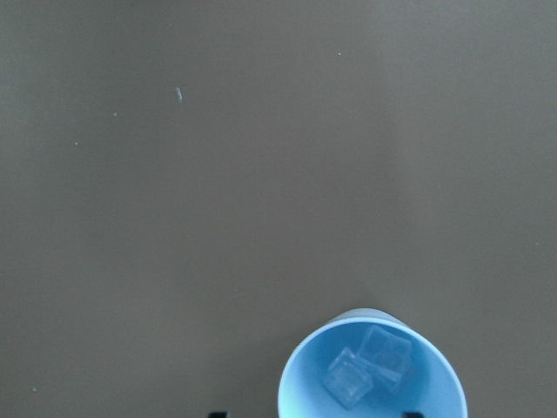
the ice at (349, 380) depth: 23.3 cm
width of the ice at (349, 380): 2.4 cm
